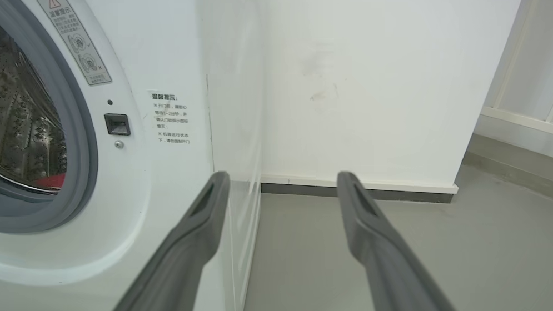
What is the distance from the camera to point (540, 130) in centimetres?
120.0

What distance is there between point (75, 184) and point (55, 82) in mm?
118

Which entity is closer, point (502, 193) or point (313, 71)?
point (313, 71)

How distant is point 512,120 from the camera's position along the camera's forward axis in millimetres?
1215

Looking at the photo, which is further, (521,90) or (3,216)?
(521,90)

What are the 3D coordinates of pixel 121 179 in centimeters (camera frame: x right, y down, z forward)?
(-17.6, 2.7, 31.1)

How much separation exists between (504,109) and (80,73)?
1.580 m

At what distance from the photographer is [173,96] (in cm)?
24.2

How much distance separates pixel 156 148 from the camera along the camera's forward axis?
26.6 cm

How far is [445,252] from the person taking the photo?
0.781 metres

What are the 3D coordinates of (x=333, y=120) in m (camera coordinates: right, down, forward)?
(0.183, -0.114, 0.888)

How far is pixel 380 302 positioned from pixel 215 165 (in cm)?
23.1

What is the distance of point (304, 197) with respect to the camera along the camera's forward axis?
101.1cm

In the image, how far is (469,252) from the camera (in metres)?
0.778

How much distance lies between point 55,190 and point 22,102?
33.7 centimetres

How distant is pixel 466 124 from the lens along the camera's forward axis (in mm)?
858

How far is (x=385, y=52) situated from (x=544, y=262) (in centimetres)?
76.5

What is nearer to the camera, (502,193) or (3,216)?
(3,216)

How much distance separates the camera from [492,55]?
76.2 centimetres

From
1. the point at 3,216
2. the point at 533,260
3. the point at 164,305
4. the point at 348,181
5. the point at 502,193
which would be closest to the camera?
the point at 164,305

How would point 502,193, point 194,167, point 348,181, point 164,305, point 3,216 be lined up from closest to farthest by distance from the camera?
point 164,305 < point 348,181 < point 194,167 < point 3,216 < point 502,193

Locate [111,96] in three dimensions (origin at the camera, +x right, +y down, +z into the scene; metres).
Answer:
(-0.160, -0.057, 0.266)

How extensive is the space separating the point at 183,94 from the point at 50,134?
0.618 metres
